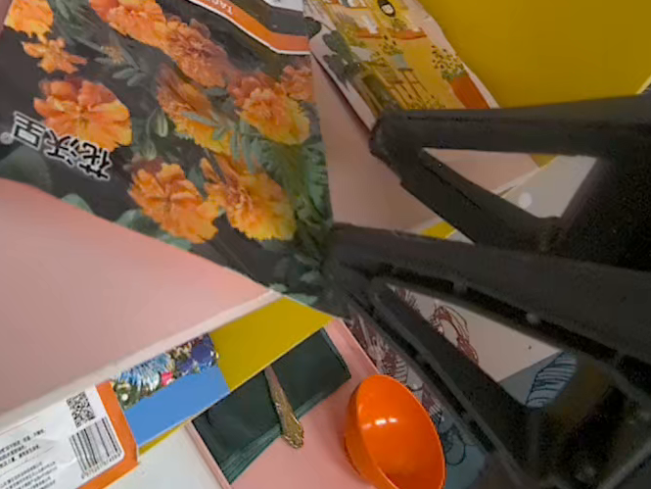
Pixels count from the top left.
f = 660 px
Seen from the camera, of the spot at (x=122, y=164) and the spot at (x=336, y=4) the further one is the spot at (x=336, y=4).
Seen from the camera, the spot at (x=302, y=121) lies at a depth of 22.4 centimeters.
Measured in 3D, the distance from the spot at (x=122, y=164) to the spot at (x=332, y=307) is 6.5 centimeters.
The spot at (x=332, y=307) lies at roughly 18.5 centimeters from the camera.
The nearer to the camera, of the spot at (x=456, y=254) and the spot at (x=49, y=482), is the spot at (x=456, y=254).
Relative to the camera, the spot at (x=241, y=96) sits at a depth of 20.8 centimeters.
